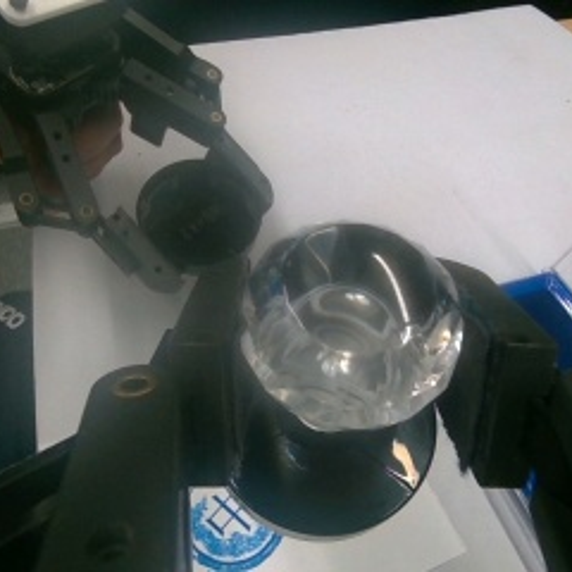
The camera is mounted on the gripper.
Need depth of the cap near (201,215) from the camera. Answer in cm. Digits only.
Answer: 22
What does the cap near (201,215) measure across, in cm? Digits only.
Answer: 5
